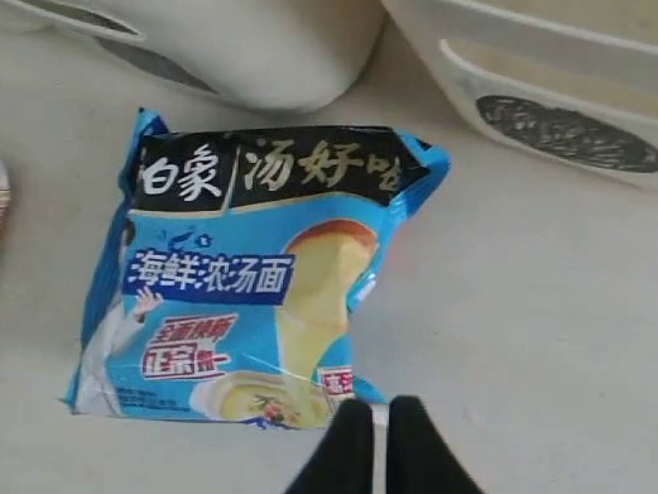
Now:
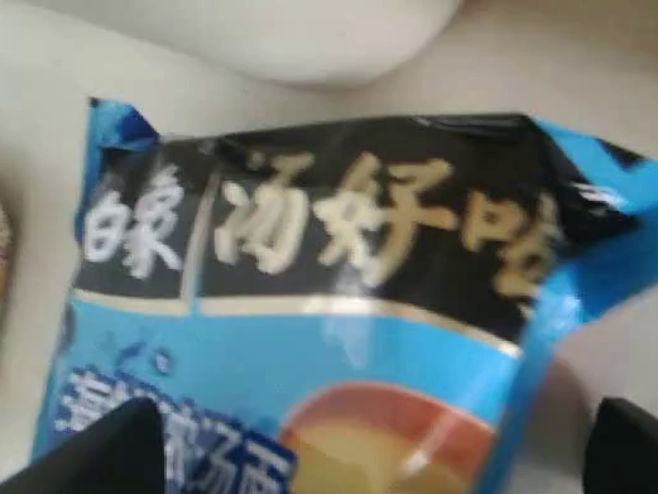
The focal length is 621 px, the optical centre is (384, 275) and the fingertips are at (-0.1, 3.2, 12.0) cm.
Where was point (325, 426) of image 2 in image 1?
[309, 240]
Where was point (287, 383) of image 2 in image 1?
[286, 232]
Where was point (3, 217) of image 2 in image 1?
[7, 188]
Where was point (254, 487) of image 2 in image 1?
[269, 274]
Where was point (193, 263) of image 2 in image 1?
[230, 191]
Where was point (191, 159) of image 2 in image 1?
[217, 142]
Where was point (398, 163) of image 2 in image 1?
[338, 143]
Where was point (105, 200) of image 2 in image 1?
[156, 162]
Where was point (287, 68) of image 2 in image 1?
[265, 103]
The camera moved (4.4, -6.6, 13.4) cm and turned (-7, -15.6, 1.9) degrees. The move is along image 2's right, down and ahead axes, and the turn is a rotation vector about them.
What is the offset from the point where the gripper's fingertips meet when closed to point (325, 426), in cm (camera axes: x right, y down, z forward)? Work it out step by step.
Match in image 1: (309, 240)
Lens distortion: small
Corrected for the turn = (309, 240) rotated by (7, 15.6, -1.9) degrees = (477, 162)
Shift in y = 162 - 426 = -264 px
Pixels from centre = 162 - 275 = -113 px
Depth = (focal length * move down - pixels from centre * move ahead) / shift = (621 * (-6.6) - (-113) * 13.4) / (-264) = (-4098.6 - (-1514.2)) / (-264) = -2584.4 / (-264) = 9.8 cm
Right of the camera = (x - centre x) * depth / focal length = (325 - 384) * 9.8 / 621 = -0.9 cm
Down from the camera = (y - centre y) * depth / focal length = (426 - 275) * 9.8 / 621 = 2.4 cm
From the fingertips = (right, down, depth) - fingertips = (-0.9, 2.4, 9.8) - (-0.1, 3.2, 12.0) = (-0.8, -0.8, -2.2) cm
Would closing now pinch that exact spot? maybe
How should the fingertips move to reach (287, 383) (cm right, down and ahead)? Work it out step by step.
Match in image 1: (286, 232)
Lens distortion: small
Corrected for the turn = (286, 232) rotated by (7, 15.6, -1.9) degrees = (454, 155)
Shift in y = 155 - 383 = -228 px
Pixels from centre = 155 - 275 = -120 px
Depth = (focal length * move down - pixels from centre * move ahead) / shift = (621 * (-6.6) - (-120) * 13.4) / (-228) = (-4098.6 - (-1608)) / (-228) = -2490.6 / (-228) = 10.9 cm
Right of the camera = (x - centre x) * depth / focal length = (287 - 384) * 10.9 / 621 = -1.7 cm
Down from the camera = (y - centre y) * depth / focal length = (383 - 275) * 10.9 / 621 = 1.9 cm
From the fingertips = (right, down, depth) - fingertips = (-1.7, 1.9, 10.9) - (-0.1, 3.2, 12.0) = (-1.6, -1.3, -1.1) cm
Would closing now pinch that exact spot? maybe
